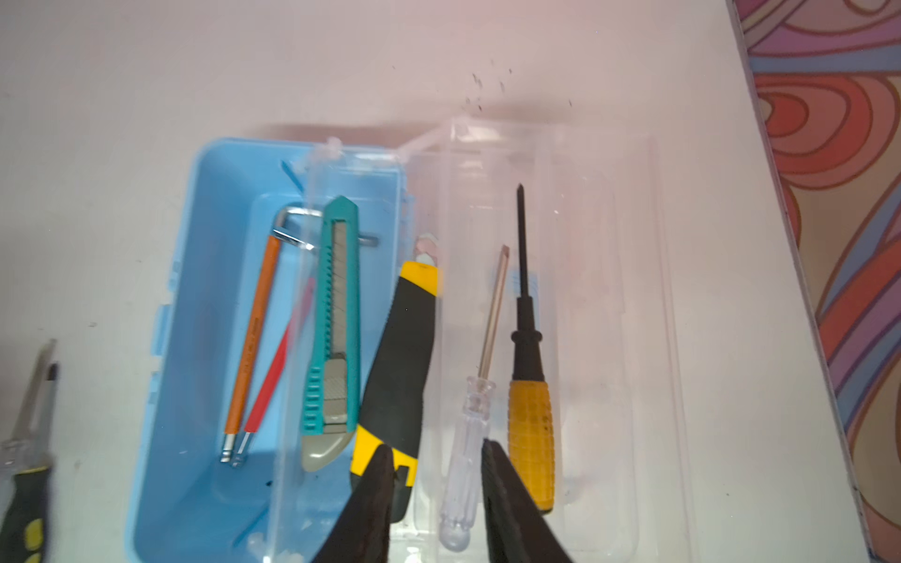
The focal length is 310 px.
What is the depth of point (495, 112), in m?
0.33
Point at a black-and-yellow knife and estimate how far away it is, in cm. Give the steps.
Pixel: (389, 423)
Endpoints: (365, 386), (422, 394)
Size in the image = √((422 - 365)² + (394 - 386)²) = 58 px
True size ≈ 3.5 cm
Distance = focal length · true size / size in the image = 310 · 3.5 / 58 = 18.7 cm
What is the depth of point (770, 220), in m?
0.32
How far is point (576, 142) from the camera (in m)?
0.33
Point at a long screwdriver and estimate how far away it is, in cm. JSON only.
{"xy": [530, 417], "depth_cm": 15.4}
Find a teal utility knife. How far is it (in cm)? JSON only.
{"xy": [333, 376], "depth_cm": 19.0}
